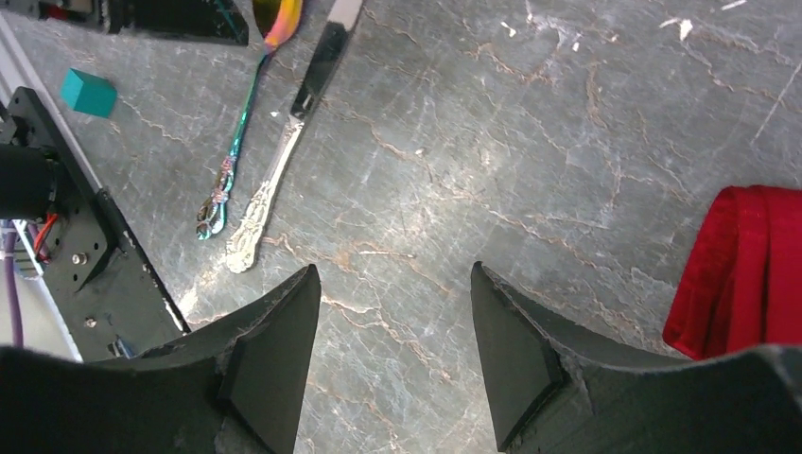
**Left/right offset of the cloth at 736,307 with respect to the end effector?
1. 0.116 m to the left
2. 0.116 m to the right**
2

